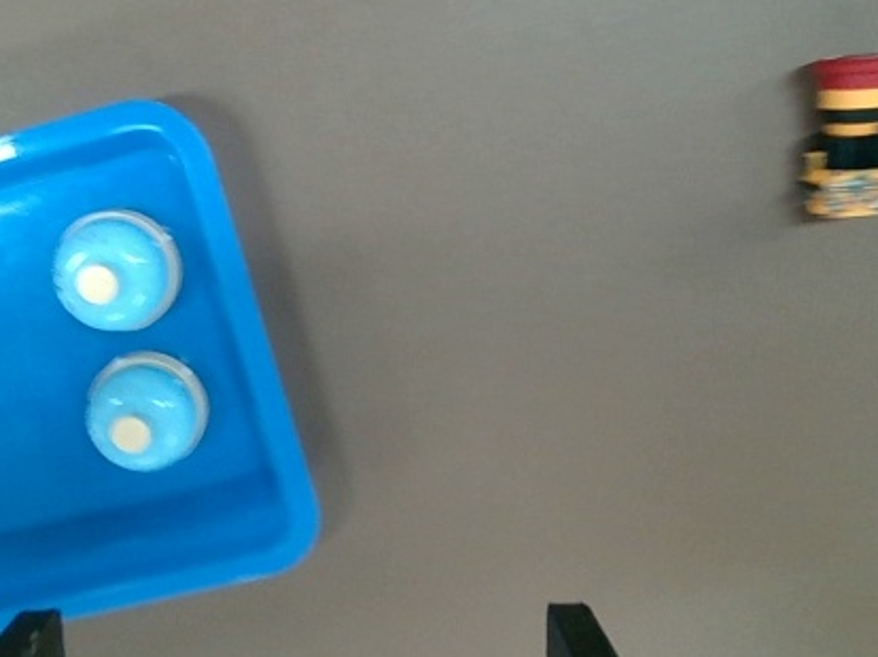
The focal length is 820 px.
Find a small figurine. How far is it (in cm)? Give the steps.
Pixel: (851, 176)
Edges: (855, 56), (855, 217)
Size in pixels = 217 - 56 = 161 px
Actual size: about 7.7 cm
Distance = focal length * actual size / size in pixels = 820 * 7.7 / 161 = 39.2 cm
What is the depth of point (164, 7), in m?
0.41
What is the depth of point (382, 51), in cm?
41.5
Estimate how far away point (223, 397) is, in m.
0.46
